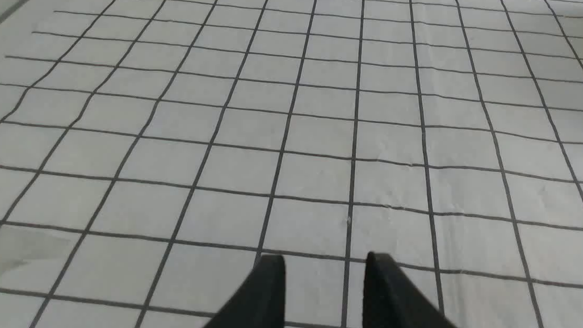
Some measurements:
What's the distance from my viewpoint to the surface at x=140, y=245? (in inches)
10.4 inches.
How far into the scene is the surface at x=422, y=239, counting from the camera? (in inches)
10.7 inches.
So how far is the surface at x=528, y=278 from the surface at x=222, y=92? (in inches)
9.7 inches.
Which is nearer to the camera, would you say: the surface at x=222, y=92 or the surface at x=310, y=210?
The surface at x=310, y=210.
Depth order question: does the surface at x=580, y=16 come after the surface at x=508, y=219 going away from the camera?
Yes.
Camera distance of the surface at x=528, y=278? (in inches)
10.0 inches.
how far the surface at x=508, y=219 from the surface at x=580, y=16
(in inches)
12.5 inches.
